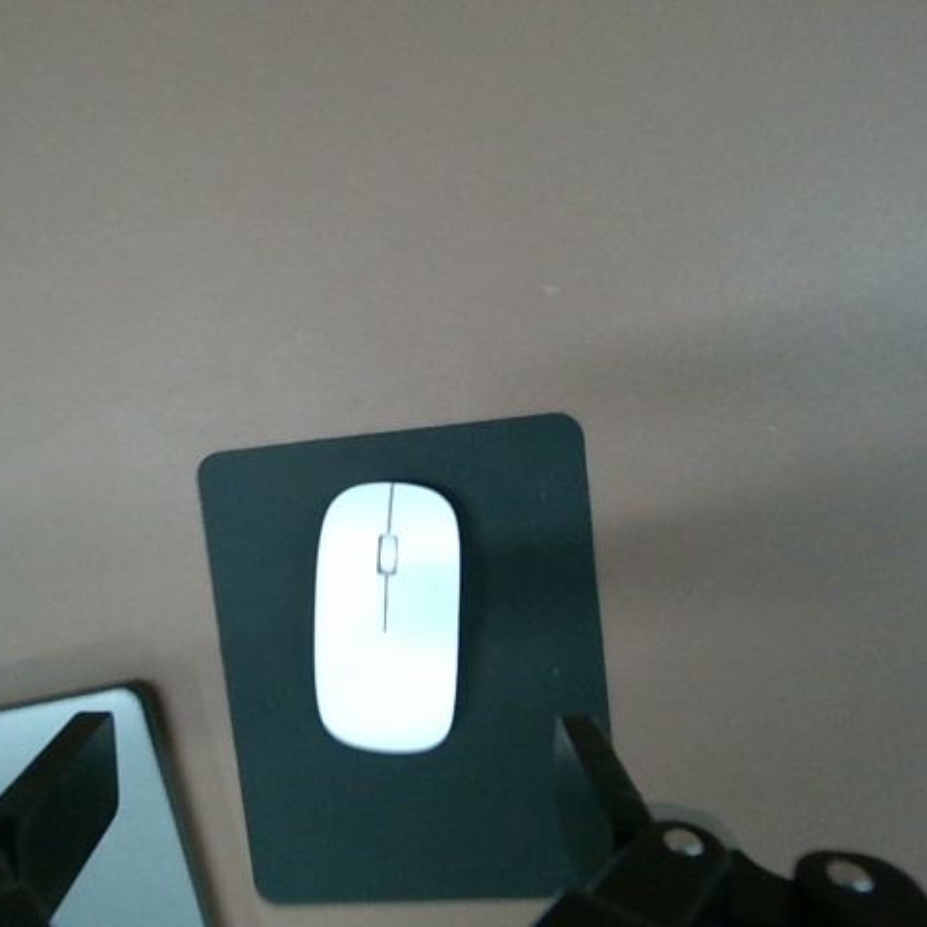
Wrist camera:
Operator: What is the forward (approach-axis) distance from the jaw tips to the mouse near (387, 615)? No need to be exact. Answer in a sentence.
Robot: The remaining forward travel before the fingers are even with the mouse near (387, 615) is 13 centimeters.
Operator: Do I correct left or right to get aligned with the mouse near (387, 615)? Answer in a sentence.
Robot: In this image, the mouse near (387, 615) sits on the gripper's right.
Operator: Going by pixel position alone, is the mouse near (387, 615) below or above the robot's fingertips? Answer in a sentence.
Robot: In the photo, the mouse near (387, 615) is above the robot's fingertips.
